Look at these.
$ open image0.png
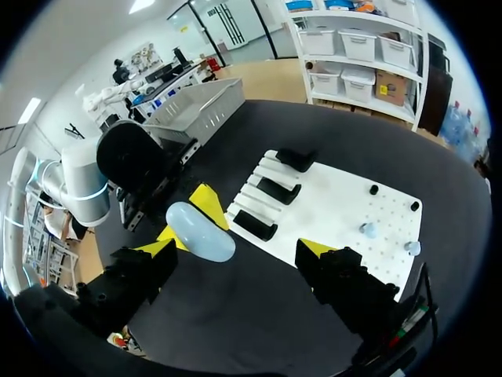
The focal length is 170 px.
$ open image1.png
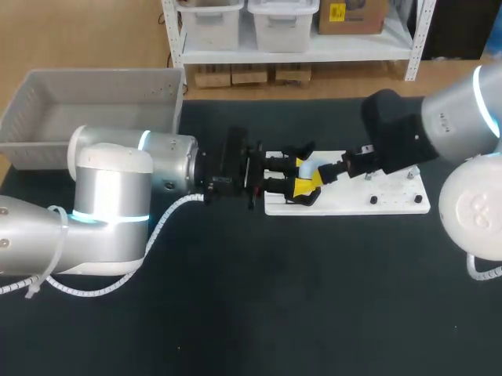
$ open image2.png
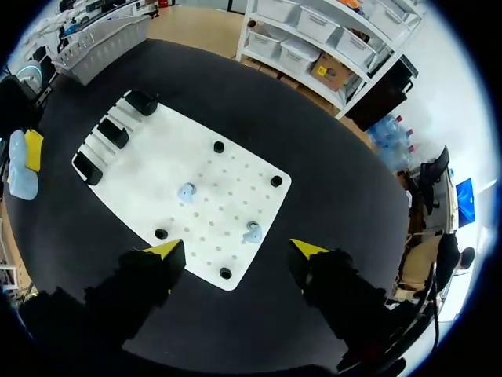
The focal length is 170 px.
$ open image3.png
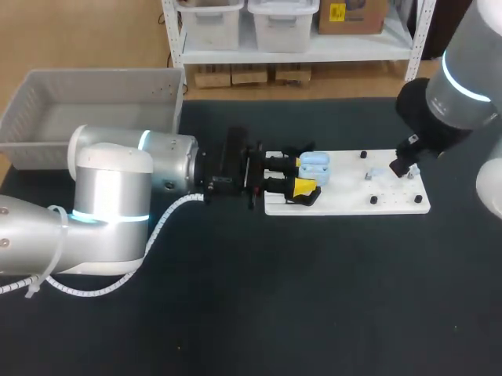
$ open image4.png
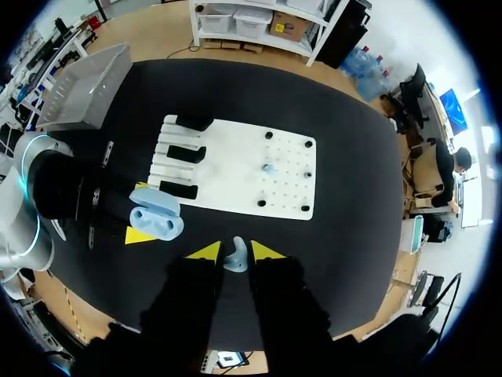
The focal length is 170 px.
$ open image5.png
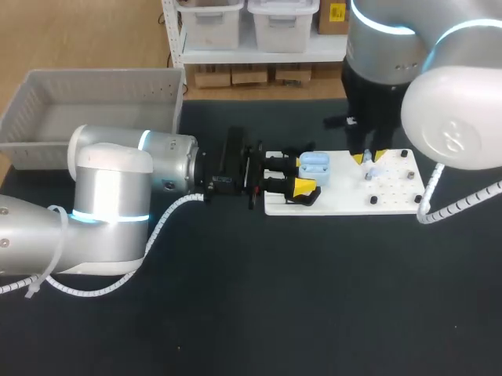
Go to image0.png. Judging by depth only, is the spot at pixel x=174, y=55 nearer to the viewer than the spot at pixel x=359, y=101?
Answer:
no
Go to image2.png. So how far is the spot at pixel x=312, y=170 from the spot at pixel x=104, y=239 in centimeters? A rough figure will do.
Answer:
30 cm
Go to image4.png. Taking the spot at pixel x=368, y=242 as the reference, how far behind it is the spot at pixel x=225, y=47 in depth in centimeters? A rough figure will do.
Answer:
95 cm
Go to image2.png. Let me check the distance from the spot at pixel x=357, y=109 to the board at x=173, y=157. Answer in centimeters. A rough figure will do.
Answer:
181 cm
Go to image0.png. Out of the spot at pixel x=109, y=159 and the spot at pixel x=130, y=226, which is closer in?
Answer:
the spot at pixel x=109, y=159
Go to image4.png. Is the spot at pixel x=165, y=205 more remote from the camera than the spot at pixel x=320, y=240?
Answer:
no
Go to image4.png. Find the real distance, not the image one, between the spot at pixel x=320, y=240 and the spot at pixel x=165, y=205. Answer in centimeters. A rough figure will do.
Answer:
28 cm
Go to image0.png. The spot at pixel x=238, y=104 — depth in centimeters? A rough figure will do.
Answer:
45 cm
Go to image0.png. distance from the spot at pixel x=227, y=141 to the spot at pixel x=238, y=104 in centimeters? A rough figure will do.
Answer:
16 cm
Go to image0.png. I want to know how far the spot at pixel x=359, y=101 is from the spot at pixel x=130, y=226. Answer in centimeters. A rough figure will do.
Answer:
174 cm
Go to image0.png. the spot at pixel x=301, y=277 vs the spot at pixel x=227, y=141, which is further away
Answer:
the spot at pixel x=227, y=141
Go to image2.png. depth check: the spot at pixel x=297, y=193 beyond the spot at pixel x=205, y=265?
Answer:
yes
